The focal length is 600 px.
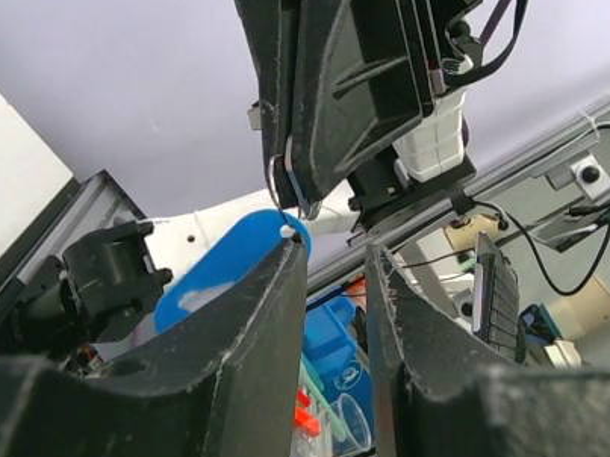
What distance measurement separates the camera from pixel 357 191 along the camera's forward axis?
56.6 cm

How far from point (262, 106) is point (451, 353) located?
10.8cm

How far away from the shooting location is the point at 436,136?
0.489 m

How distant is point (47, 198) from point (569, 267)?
9.342ft

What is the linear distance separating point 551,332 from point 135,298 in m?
2.740

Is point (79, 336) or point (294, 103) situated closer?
point (294, 103)

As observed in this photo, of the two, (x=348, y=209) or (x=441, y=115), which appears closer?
(x=441, y=115)

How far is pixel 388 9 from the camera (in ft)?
0.665

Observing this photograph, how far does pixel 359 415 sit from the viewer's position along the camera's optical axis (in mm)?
1174

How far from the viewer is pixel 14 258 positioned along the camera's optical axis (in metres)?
0.612

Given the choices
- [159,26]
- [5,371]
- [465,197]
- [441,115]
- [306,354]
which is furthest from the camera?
[306,354]

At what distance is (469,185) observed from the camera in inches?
31.66

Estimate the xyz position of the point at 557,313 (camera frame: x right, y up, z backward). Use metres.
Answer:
(1.280, -0.434, -2.953)

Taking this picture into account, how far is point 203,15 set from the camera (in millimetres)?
724

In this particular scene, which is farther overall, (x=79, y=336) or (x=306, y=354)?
(x=306, y=354)

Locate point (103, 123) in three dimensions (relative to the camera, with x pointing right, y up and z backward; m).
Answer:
(-0.261, 0.138, -0.788)

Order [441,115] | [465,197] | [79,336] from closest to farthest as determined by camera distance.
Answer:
[441,115] < [79,336] < [465,197]

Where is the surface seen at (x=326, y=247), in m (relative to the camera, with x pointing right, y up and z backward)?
(0.031, -0.026, -0.847)

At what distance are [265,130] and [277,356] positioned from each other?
7.8cm

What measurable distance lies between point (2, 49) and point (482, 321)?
0.669m

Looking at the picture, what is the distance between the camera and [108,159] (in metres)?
0.812

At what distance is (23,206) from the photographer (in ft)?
2.160

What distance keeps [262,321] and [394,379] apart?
1.22 inches
